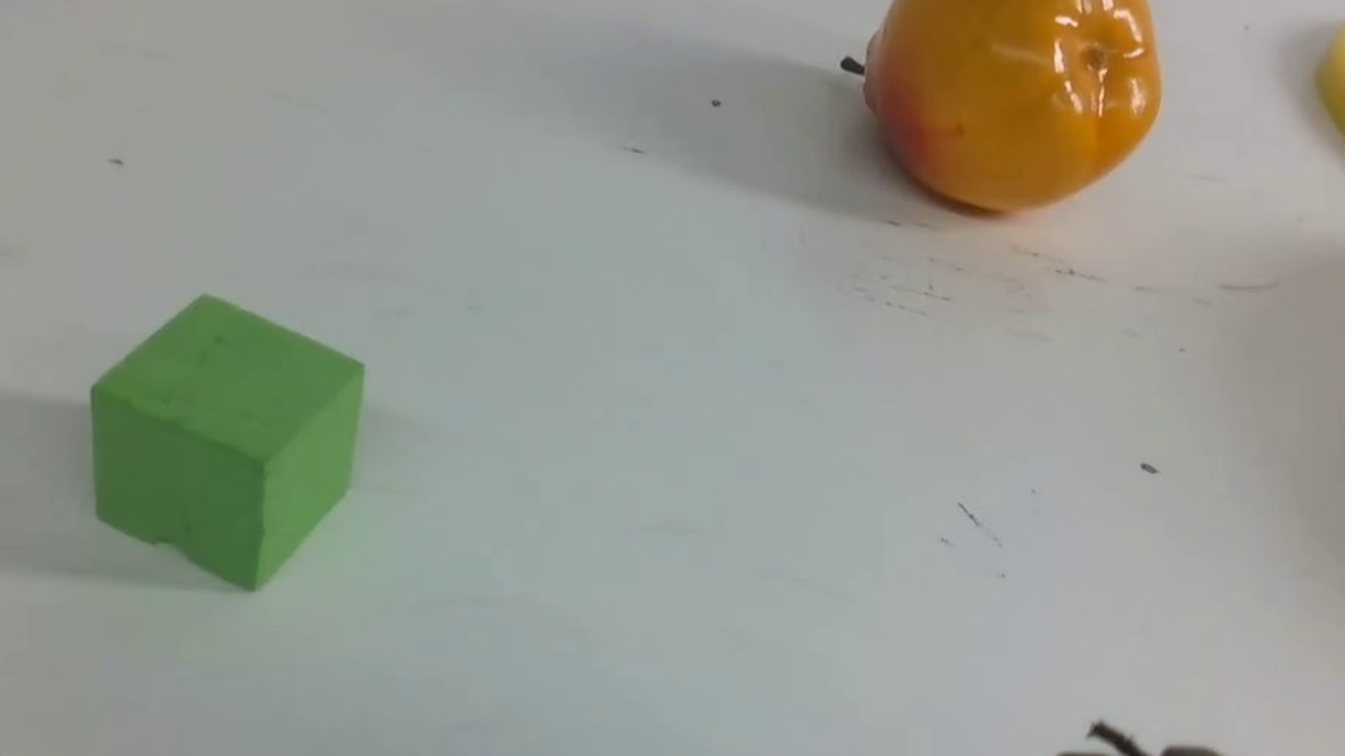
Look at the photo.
Width-wise, the green block near (226, 403) comes in at 5.2 cm.
